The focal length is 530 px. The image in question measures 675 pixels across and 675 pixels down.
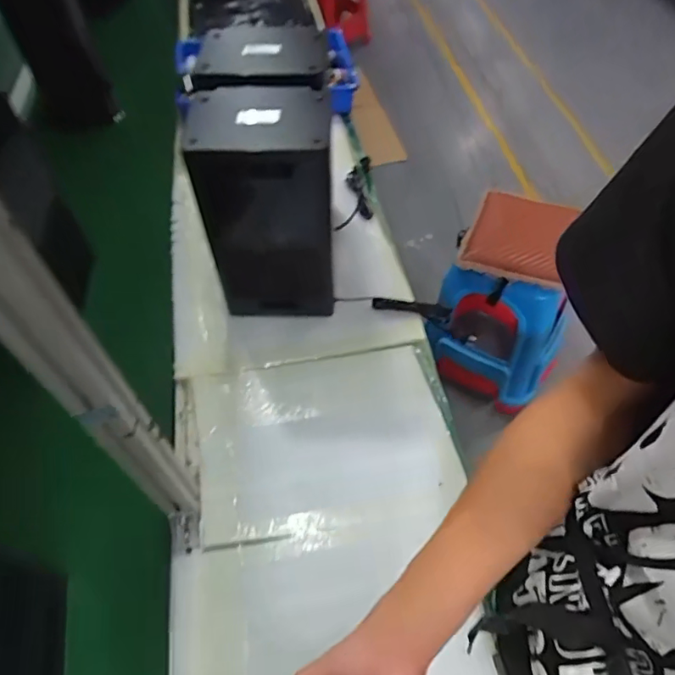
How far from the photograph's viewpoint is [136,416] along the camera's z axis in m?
0.54

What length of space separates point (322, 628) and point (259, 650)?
86mm

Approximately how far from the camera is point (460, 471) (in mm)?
772

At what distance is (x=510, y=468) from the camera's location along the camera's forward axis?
406mm

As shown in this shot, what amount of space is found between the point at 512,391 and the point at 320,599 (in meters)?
1.07

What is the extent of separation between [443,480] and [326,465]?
0.17m

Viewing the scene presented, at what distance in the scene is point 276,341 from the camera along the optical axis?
92.1 centimetres

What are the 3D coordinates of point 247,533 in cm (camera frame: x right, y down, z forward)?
(-12.6, 27.4, 73.3)

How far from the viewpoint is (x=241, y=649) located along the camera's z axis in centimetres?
67.5

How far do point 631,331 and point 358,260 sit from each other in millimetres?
836

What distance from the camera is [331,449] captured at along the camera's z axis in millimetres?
812

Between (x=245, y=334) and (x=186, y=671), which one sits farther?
(x=245, y=334)

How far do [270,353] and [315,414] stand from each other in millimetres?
138

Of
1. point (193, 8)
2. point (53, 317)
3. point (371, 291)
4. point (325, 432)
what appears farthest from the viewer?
point (193, 8)

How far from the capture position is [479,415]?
1.62m

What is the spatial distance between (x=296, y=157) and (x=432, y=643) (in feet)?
1.82

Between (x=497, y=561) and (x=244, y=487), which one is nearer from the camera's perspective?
(x=497, y=561)

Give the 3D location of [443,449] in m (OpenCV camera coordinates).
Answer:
(0.157, 0.166, 0.782)

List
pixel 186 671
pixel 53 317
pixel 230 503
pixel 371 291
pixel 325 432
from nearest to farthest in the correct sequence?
pixel 53 317
pixel 186 671
pixel 230 503
pixel 325 432
pixel 371 291

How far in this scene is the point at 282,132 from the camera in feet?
2.25

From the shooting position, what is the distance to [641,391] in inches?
13.66

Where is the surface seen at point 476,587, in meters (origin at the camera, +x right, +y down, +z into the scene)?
(0.108, 0.194, 0.409)

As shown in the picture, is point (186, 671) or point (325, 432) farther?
point (325, 432)
